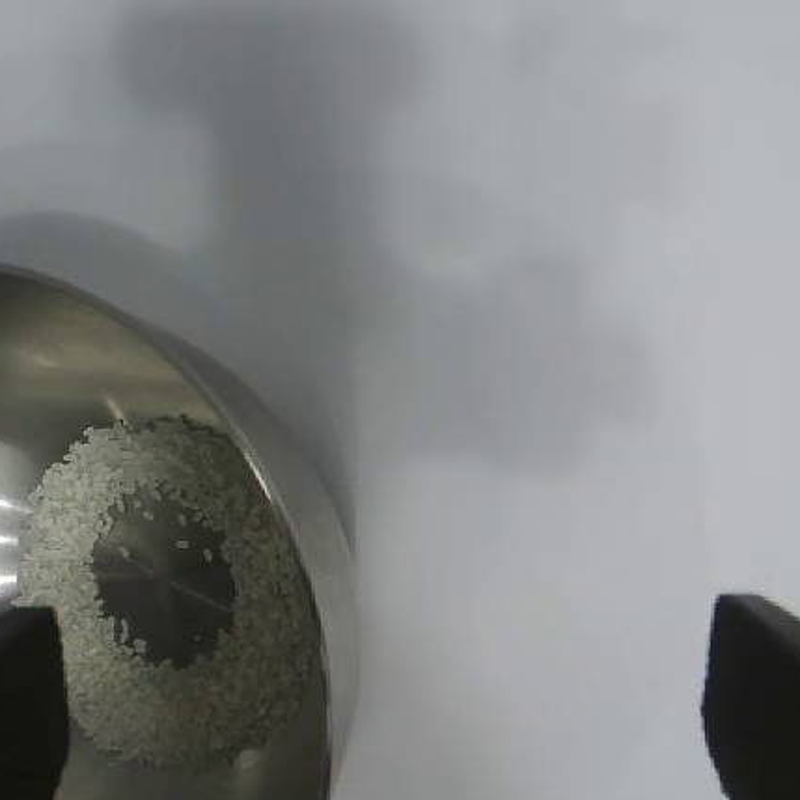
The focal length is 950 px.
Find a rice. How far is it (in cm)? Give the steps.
Pixel: (157, 713)
Endpoints: (84, 437), (241, 750)
Apparent span = √((241 - 84)² + (750 - 437)²) = 350 px
Actual span ≈ 12.1 cm
Depth = focal length × actual span / apparent span = 950 × 12.1 / 350 = 32.8 cm
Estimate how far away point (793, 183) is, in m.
0.28
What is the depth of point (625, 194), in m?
0.29
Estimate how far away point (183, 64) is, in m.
0.34
